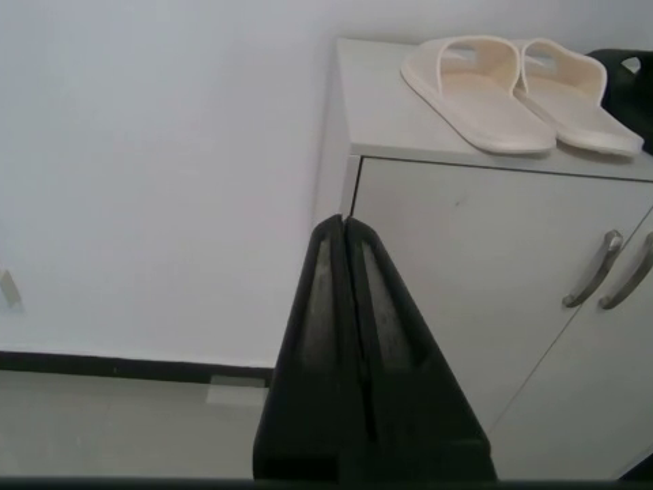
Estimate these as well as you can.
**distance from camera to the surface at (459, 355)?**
~45.4 cm

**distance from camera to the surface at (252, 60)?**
~52.1 cm

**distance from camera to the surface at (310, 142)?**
~58.1 cm

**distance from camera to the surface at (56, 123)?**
~55.2 cm

